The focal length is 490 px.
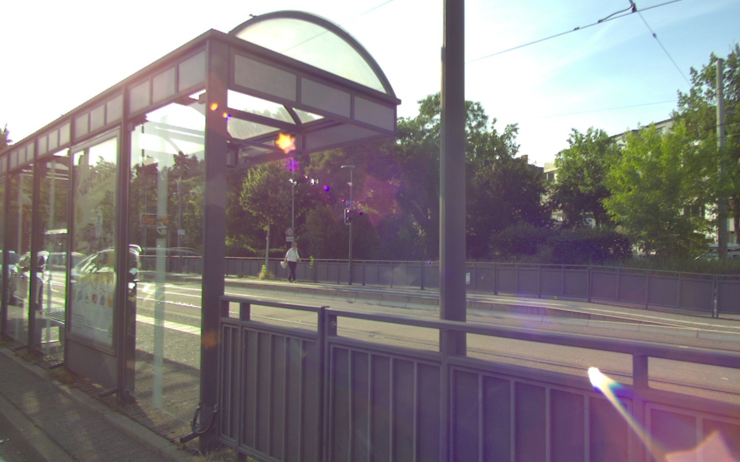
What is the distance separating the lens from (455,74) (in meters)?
1.93

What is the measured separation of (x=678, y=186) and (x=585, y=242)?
459 cm

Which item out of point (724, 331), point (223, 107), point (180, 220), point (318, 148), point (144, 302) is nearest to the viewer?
point (223, 107)

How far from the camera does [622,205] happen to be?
23.6 m

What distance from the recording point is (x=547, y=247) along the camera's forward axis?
2682 centimetres

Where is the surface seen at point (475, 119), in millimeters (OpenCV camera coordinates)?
(437, -451, 2015)

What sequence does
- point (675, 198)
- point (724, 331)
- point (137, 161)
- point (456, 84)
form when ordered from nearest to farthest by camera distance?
point (456, 84), point (137, 161), point (724, 331), point (675, 198)

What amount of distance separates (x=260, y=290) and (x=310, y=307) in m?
5.12

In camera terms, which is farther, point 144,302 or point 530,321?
point 144,302

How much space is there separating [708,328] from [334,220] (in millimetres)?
24509

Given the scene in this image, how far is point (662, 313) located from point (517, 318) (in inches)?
137

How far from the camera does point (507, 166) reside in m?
32.8

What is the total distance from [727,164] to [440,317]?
19.3m

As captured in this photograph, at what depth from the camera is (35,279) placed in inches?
234

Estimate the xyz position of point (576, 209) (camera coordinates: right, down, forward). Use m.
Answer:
(12.66, -1.28, 29.49)

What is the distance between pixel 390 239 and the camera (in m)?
38.0

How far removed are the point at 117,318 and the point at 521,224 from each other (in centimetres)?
2359

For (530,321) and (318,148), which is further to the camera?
(530,321)

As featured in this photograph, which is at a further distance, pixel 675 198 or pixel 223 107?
pixel 675 198

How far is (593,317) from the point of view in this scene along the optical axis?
32.9ft

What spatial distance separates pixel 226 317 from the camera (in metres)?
11.9

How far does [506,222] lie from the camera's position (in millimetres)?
29518

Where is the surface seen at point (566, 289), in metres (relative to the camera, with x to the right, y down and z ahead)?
(5.42, 1.58, 13.24)
